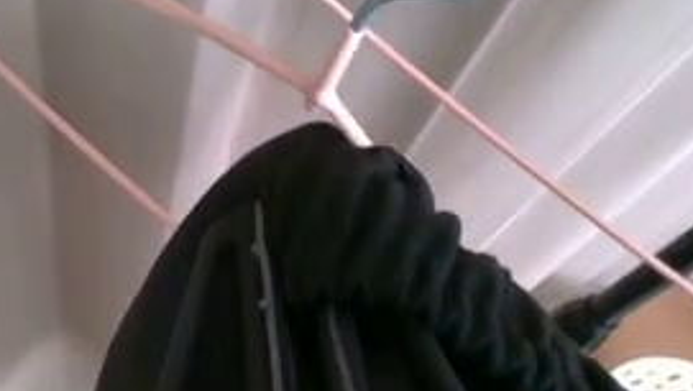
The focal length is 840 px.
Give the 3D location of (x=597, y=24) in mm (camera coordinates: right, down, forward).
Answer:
(195, -135, 716)

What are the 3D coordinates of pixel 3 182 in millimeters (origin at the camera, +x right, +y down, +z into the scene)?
(-251, -11, 589)

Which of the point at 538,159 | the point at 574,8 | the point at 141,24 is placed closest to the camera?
the point at 141,24

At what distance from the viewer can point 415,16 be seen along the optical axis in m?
0.63

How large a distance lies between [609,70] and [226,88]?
13.94 inches

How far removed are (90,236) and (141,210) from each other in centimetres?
7.4

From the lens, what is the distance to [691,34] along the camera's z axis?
73.0cm

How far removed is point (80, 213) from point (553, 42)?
1.381 ft

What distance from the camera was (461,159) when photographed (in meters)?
0.88

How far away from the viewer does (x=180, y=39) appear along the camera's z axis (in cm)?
49.2

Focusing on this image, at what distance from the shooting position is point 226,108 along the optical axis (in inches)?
23.23

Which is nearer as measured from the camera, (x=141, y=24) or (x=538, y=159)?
(x=141, y=24)

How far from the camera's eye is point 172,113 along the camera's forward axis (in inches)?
21.49

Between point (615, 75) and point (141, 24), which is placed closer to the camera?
point (141, 24)

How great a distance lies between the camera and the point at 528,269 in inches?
46.95

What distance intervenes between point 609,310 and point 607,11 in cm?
26.9

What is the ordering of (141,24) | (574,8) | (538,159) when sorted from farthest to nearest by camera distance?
1. (538,159)
2. (574,8)
3. (141,24)

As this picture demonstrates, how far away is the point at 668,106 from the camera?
2.917 feet

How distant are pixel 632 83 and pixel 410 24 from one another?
238 millimetres

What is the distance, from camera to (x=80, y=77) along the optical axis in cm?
52.6

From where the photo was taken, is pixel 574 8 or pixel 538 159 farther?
pixel 538 159

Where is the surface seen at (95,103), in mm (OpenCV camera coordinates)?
(-168, -62, 550)

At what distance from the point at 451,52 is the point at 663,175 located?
443mm
